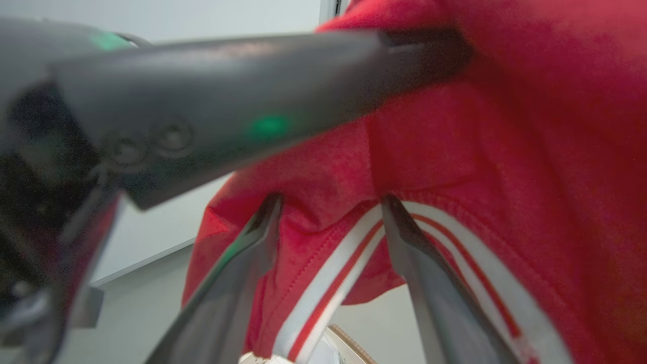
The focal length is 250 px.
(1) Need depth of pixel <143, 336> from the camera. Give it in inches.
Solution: 19.4 in.
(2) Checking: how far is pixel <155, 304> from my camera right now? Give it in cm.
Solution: The camera is 55.1 cm from pixel <155, 304>.
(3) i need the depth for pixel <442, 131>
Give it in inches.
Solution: Close to 3.4 in.
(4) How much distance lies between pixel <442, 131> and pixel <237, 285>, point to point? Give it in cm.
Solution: Estimated: 8.3 cm.
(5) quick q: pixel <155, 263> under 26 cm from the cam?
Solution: No
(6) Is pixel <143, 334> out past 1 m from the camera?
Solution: No
